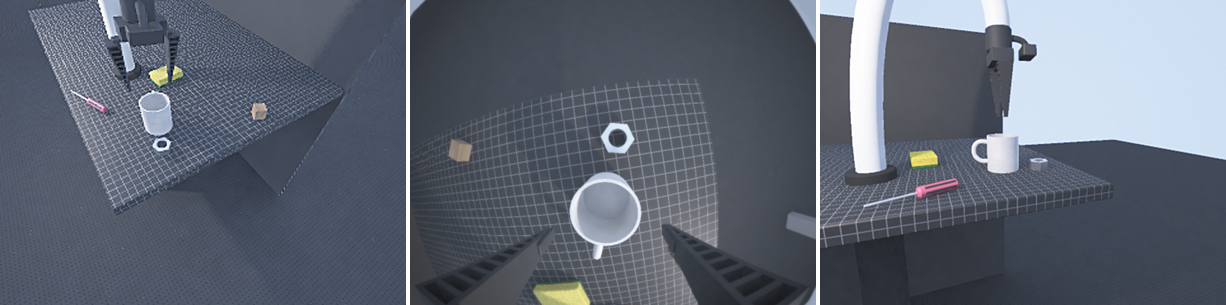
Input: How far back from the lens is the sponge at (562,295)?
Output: 20.9 cm
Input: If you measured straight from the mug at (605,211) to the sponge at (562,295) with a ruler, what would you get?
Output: 17.3 cm
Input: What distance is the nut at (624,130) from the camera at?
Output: 22.7 cm
